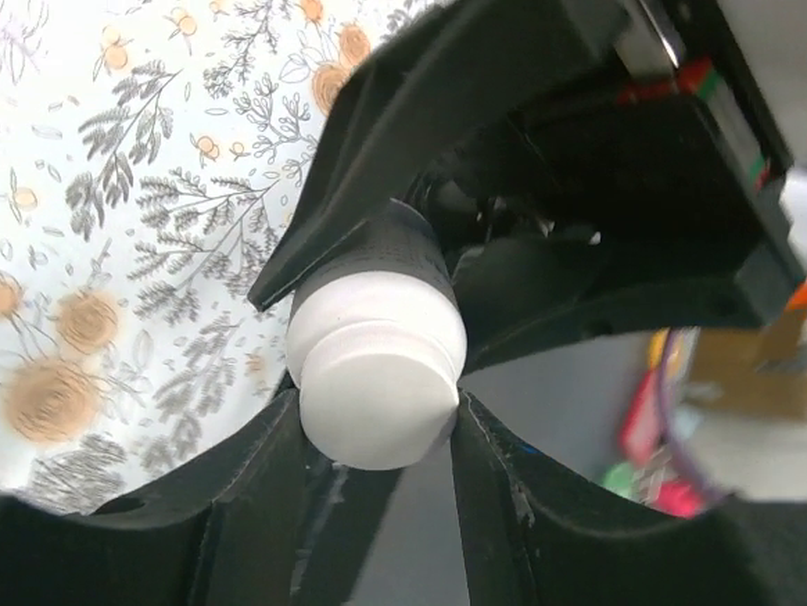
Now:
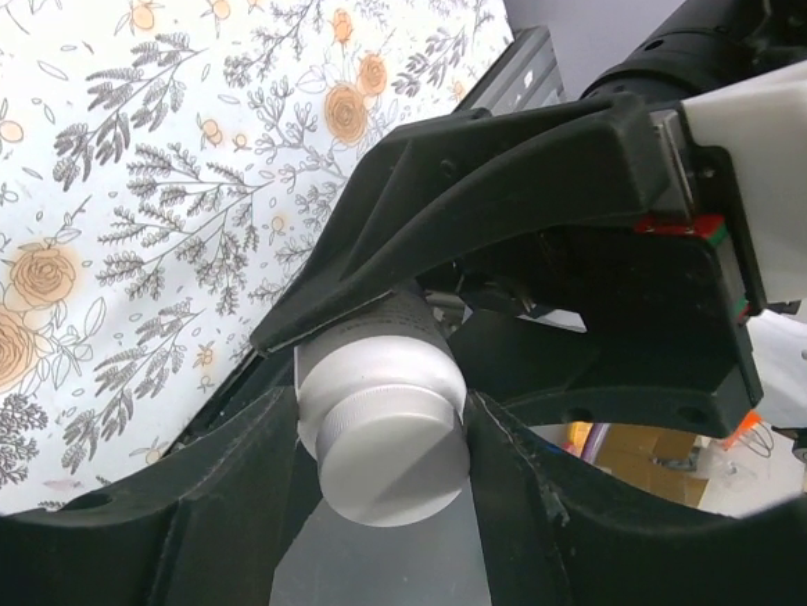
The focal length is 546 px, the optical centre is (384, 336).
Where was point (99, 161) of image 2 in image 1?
[109, 204]
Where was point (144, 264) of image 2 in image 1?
[176, 289]
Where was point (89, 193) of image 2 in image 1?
[108, 237]
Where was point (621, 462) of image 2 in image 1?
[724, 374]
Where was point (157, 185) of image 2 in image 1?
[169, 212]
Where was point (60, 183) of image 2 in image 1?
[80, 235]
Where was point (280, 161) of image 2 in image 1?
[282, 158]
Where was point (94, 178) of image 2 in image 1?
[110, 221]
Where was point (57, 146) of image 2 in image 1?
[68, 200]
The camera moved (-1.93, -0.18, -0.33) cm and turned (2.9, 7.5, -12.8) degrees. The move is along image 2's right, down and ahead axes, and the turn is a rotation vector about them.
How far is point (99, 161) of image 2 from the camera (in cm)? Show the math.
In image 1: (109, 204)
Lens distortion: small
Without the rotation = (109, 204) rotated by (-2.9, -7.5, 12.8) degrees = (55, 155)
Parallax in x = 55 − 99 = -44 px
Pixels from centre = 55 − 384 = -329 px
Depth = (focal length × move right − pixels from centre × move ahead) / parallax = (546 × (-1.93) − (-329) × (-0.33)) / (-44) = (-1053.78 − 108.57) / (-44) = -1162.35 / (-44) = 26.4 cm
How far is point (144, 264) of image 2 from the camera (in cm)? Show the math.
In image 1: (176, 289)
Lens distortion: small
Without the rotation = (176, 289) rotated by (-2.9, -7.5, 12.8) degrees = (105, 259)
Parallax in x = 105 − 144 = -39 px
Pixels from centre = 105 − 384 = -279 px
Depth = (focal length × move right − pixels from centre × move ahead) / parallax = (546 × (-1.93) − (-279) × (-0.33)) / (-39) = (-1053.78 − 92.07) / (-39) = -1145.85 / (-39) = 29.4 cm
